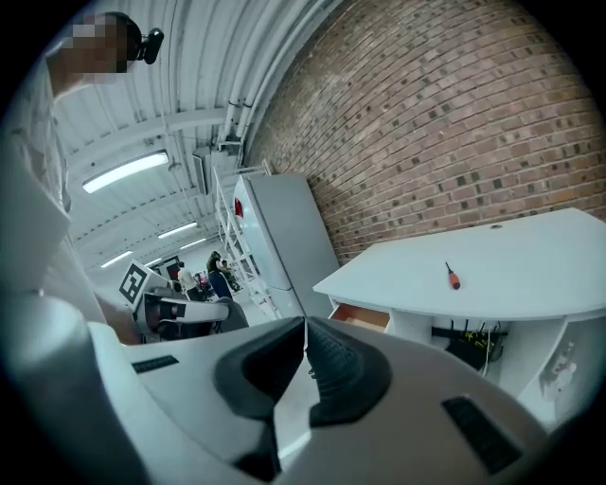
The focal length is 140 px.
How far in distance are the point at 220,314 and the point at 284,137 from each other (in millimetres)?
1657

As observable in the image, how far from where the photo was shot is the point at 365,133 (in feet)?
2.371

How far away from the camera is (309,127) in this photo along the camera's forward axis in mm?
1014

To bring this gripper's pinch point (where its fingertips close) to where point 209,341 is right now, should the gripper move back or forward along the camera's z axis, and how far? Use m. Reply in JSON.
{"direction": "back", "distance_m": 0.053}

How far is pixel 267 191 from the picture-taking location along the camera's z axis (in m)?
0.978

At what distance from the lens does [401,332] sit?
0.443m

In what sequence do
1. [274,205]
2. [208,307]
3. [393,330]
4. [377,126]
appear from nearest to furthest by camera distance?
1. [208,307]
2. [393,330]
3. [377,126]
4. [274,205]

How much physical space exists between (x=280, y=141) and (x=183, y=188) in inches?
100.68

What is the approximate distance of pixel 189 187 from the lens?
2.502 metres

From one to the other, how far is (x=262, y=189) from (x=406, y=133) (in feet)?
3.166

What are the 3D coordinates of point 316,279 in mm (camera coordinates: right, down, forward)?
(83, 265, 1112)

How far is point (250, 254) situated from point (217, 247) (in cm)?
404.1

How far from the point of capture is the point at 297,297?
3.282 ft

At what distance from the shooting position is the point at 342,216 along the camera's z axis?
3.736 ft

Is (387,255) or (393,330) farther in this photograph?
(387,255)

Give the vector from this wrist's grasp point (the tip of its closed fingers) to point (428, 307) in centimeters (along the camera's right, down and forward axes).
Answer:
(29.9, 9.3, 15.9)

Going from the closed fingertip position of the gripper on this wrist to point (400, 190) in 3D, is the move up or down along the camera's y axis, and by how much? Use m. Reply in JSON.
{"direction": "up", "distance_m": 0.381}

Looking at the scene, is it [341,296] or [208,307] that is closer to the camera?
[208,307]

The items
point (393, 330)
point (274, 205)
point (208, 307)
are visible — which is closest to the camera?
point (208, 307)

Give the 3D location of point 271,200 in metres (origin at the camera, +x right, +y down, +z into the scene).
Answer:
(-0.251, -0.331, 0.988)

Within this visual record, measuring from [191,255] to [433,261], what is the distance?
5686mm

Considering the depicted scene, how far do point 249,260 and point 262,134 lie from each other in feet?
5.241

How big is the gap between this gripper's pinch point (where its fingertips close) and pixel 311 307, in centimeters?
103.5

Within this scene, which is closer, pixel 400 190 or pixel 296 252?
pixel 400 190

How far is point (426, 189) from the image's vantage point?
0.607 metres

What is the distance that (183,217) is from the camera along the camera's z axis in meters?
3.448

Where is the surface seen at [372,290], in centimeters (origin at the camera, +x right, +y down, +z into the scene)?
(23.0, 15.3, 46.0)
